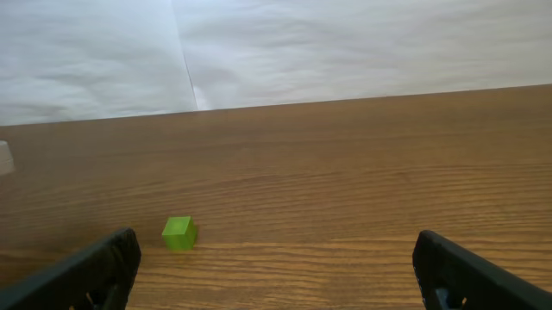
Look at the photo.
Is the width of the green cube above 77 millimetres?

Nope

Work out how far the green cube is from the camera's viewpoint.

Estimated at 304 millimetres.

